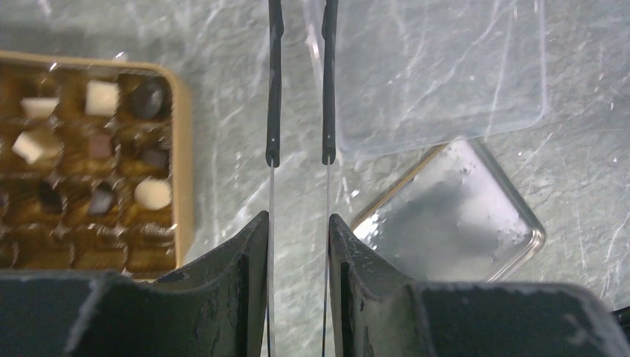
- Give me the fingertip distance to the golden-tan rectangular compartment box at pixel (130, 237). Report lengths in inches. Digits only.
= 7.9
- Along the line the hand is pointing, how far ahead of the fingertips does the chocolate at pixel (51, 204) lie? Report lengths in inches. Digits only.
= 2.6
- What is the projected distance from the fingertips to the metal tray at pixel (452, 226) along the approach direction? Report lengths in inches. Digits only.
= 4.5
- Which way, and how far, should the hand shift sideways to be centered on the chocolate at pixel (51, 204)? Report lengths in inches.
= left by 8.2
- Compared with the jaws, is the metal tray at pixel (452, 226) on the left or the right?
= right
